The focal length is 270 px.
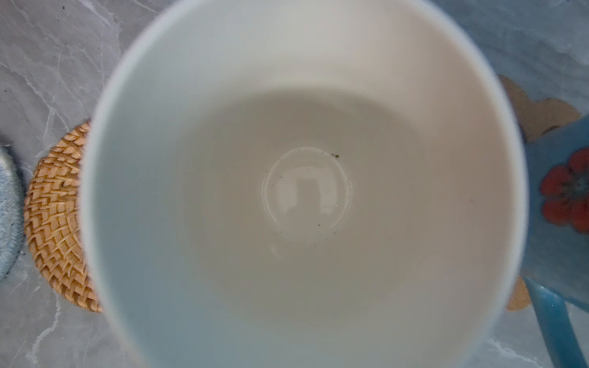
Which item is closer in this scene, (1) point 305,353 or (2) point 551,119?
(1) point 305,353

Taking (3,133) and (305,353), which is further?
(3,133)

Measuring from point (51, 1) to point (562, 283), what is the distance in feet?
0.988

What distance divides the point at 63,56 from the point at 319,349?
0.713ft

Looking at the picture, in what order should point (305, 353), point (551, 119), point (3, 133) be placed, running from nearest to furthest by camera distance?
point (305, 353) → point (551, 119) → point (3, 133)

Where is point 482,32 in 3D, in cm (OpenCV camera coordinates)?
(12.0, -9.0, 16.4)

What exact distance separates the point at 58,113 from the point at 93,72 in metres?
0.032

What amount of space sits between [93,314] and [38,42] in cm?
16.2

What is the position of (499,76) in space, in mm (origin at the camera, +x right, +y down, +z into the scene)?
(125, -61, 156)

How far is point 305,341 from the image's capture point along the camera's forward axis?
72 mm

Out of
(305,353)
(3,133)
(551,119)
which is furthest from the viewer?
(3,133)

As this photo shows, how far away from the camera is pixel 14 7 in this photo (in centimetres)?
17.9

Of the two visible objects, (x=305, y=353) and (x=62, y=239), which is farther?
(x=62, y=239)

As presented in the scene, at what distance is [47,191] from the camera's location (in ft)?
0.538

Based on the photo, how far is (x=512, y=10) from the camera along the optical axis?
0.164 m

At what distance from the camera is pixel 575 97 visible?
159 mm

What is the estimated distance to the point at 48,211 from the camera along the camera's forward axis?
0.538ft

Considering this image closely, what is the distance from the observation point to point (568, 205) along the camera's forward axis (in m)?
0.080

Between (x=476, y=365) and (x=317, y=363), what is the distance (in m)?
0.147

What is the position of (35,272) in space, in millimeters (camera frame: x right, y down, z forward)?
(-153, 49, 168)

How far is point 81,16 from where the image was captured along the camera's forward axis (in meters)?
0.177

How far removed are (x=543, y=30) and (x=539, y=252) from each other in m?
0.149

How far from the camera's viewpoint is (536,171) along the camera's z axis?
0.097m
